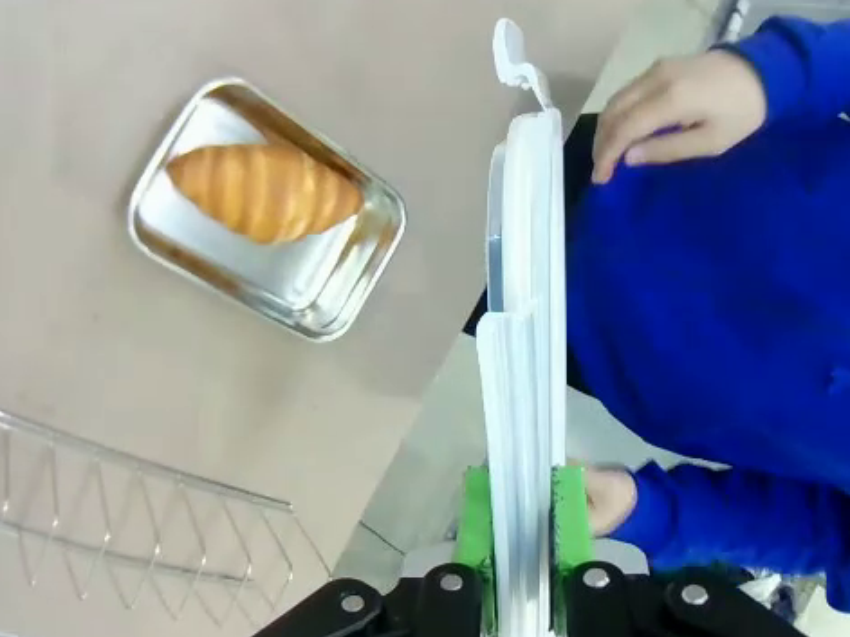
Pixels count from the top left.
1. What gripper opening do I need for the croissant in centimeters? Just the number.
6.9
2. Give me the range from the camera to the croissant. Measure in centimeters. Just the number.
42.6
